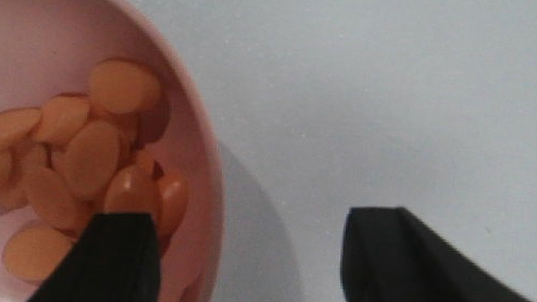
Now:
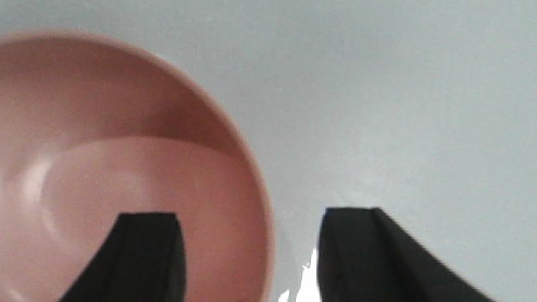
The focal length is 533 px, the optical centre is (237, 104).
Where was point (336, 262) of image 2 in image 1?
on the gripper
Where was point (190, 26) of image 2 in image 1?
out of view
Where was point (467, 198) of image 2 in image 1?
[528, 80]
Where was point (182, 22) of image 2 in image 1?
out of view
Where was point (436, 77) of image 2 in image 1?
out of view
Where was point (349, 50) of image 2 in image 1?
out of view
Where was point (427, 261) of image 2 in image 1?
on the gripper
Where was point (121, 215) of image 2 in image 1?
on the gripper
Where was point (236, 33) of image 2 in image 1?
out of view
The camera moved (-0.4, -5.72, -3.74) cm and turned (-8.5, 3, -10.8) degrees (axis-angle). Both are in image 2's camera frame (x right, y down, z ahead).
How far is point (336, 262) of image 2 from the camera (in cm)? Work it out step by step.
Same point in image 1: it moves with the camera, so can't triangulate
Depth ≈ 9.9 cm
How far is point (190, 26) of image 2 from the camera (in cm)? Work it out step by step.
Same point in image 1: out of view, so can't triangulate
Depth ≈ 22.8 cm
